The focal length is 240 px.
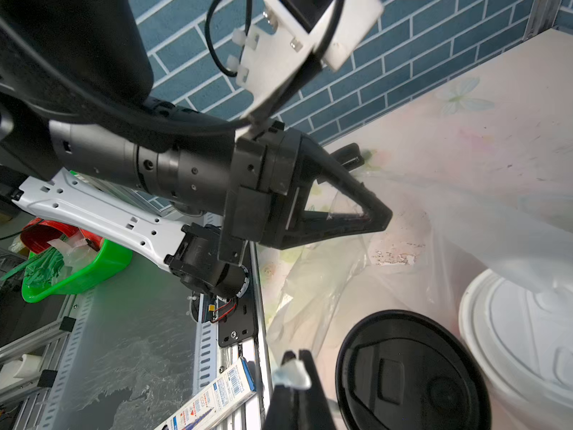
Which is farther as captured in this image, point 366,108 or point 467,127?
point 366,108

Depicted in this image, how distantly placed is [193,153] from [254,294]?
0.331 metres

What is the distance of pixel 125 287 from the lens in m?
0.578

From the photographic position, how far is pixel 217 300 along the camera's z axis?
44.0 centimetres

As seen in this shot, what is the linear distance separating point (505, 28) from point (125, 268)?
1.021m

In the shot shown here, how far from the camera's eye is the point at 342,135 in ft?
2.102

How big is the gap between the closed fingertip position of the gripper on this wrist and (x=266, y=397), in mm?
304

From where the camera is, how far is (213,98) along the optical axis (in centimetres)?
50.6

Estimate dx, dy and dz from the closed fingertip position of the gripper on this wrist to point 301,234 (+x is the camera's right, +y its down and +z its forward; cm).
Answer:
(0.7, -4.2, 5.9)

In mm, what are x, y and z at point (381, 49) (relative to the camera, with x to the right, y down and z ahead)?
(200, -322, 512)

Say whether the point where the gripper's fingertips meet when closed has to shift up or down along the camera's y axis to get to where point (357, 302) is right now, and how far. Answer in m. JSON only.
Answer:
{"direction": "down", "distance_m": 0.068}

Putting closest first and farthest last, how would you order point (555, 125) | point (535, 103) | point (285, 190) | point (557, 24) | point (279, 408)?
point (279, 408)
point (285, 190)
point (555, 125)
point (535, 103)
point (557, 24)

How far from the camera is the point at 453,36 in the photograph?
1.705 feet

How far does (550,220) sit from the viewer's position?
0.311 metres

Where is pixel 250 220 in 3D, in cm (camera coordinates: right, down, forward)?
(-1.9, 0.3, 13.0)

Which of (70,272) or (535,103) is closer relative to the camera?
(535,103)

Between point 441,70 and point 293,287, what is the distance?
0.577 meters

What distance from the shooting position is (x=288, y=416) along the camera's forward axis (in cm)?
6.2

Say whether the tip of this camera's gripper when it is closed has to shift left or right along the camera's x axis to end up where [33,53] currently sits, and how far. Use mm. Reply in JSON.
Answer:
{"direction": "left", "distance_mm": 88}

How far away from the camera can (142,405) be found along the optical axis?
1.317 feet

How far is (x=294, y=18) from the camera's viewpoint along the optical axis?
0.368ft

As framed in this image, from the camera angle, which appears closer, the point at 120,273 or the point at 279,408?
the point at 279,408

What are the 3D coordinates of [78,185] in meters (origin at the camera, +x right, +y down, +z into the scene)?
(-0.255, -0.033, 0.303)

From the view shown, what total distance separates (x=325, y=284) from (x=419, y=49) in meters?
0.512

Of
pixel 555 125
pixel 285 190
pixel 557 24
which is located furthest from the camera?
pixel 557 24

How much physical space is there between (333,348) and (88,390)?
1.603ft

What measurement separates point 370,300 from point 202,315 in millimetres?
302
